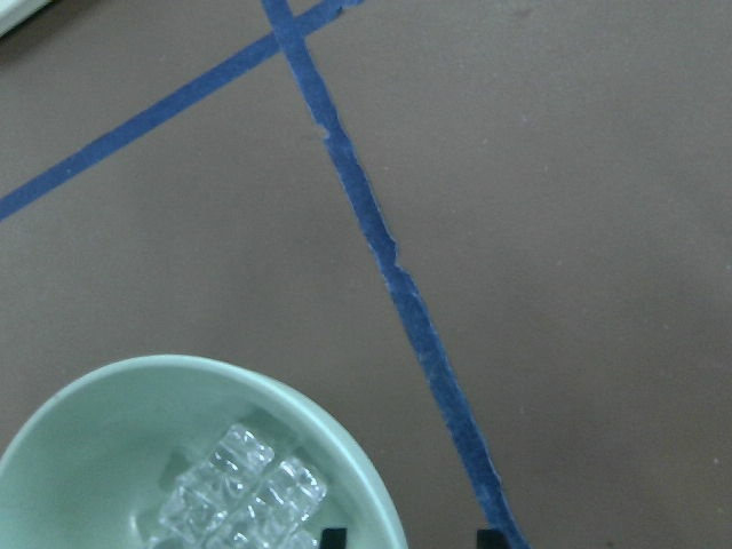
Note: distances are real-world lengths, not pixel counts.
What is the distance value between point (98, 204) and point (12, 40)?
101mm

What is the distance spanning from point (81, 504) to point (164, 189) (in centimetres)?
12.2

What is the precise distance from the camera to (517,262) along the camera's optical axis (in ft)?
0.589

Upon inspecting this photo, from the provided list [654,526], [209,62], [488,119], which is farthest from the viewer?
[209,62]

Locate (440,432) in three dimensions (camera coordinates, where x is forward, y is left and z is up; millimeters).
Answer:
(180, -25, -55)

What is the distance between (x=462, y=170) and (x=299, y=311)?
7.9 centimetres

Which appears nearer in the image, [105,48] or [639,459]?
[639,459]

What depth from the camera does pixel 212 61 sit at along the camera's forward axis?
0.724 feet

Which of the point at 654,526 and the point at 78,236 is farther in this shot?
the point at 78,236

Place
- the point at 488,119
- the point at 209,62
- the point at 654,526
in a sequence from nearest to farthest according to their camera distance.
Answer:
1. the point at 654,526
2. the point at 488,119
3. the point at 209,62

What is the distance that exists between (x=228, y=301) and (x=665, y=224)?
0.157m

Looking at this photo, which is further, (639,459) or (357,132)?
(357,132)

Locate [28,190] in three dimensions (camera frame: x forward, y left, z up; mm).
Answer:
(239, 154, 37)

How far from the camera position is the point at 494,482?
0.174 meters

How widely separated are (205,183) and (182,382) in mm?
90

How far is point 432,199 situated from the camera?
0.190 metres

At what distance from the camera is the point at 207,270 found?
0.691ft

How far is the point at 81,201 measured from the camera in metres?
0.231

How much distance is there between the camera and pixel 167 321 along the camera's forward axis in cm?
21.3

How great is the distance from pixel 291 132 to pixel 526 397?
0.131 m

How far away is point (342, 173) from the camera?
20.0cm

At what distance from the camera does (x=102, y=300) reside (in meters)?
0.223

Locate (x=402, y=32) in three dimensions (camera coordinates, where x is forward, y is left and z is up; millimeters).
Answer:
(199, -13, 91)
